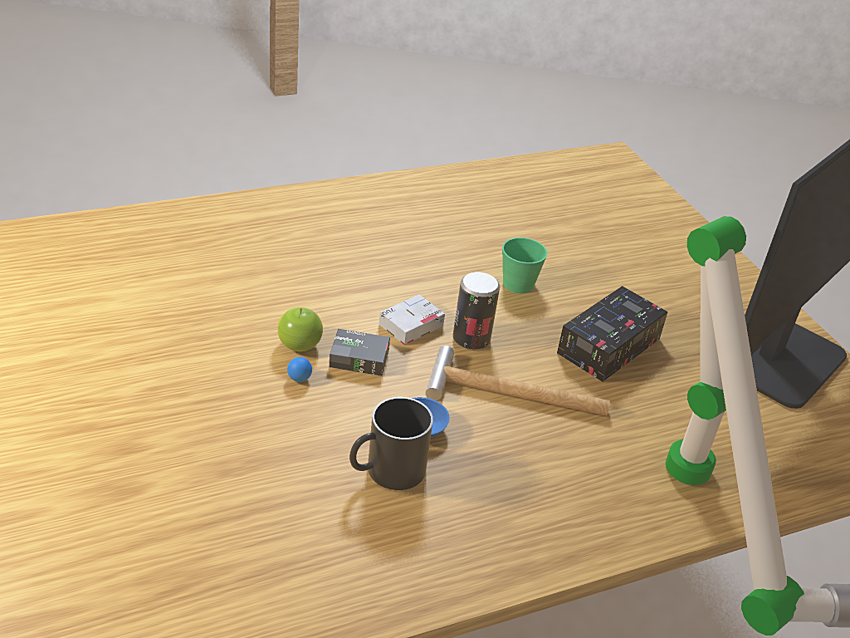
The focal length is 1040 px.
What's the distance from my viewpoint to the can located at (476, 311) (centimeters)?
That's 172 cm.
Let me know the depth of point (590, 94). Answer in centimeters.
The camera is 462 cm from point (590, 94).
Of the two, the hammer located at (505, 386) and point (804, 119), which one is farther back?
point (804, 119)
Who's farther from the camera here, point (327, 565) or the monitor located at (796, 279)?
The monitor located at (796, 279) is more distant.
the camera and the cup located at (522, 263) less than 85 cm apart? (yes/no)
no
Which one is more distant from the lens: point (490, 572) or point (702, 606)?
Point (702, 606), by depth.
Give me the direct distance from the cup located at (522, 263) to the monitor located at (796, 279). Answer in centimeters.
Roughly 47 cm in a straight line.
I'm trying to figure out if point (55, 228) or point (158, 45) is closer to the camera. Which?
Point (55, 228).
